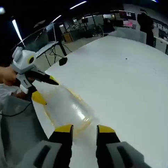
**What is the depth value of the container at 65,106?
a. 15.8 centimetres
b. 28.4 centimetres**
b. 28.4 centimetres

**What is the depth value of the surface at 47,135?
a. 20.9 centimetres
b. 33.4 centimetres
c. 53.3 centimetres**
a. 20.9 centimetres

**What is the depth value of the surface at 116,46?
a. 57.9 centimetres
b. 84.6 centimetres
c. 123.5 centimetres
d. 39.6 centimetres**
a. 57.9 centimetres

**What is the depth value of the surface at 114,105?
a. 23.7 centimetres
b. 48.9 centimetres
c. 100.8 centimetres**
a. 23.7 centimetres

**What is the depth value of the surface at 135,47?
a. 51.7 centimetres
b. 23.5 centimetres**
a. 51.7 centimetres

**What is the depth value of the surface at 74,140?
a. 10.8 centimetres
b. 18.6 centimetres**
b. 18.6 centimetres

